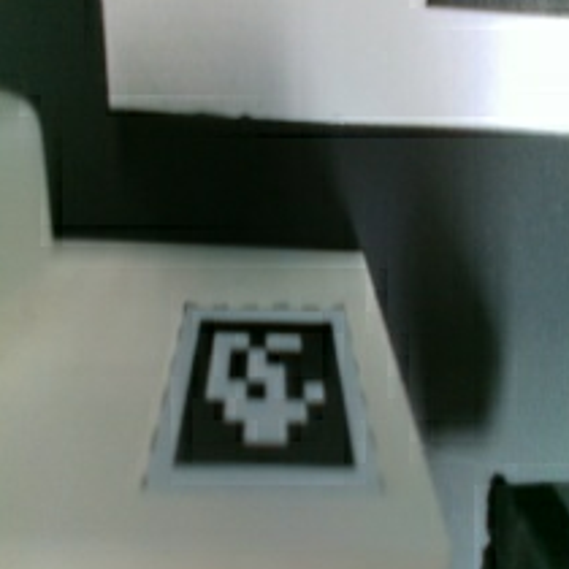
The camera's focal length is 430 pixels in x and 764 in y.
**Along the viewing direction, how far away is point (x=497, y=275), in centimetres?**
8.3 cm

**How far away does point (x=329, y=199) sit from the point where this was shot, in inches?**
3.1 in

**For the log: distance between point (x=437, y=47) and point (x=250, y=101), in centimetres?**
3.2 cm

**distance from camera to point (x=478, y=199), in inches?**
3.1 in

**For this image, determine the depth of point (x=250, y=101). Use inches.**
2.9 in

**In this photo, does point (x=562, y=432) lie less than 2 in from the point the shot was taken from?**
no

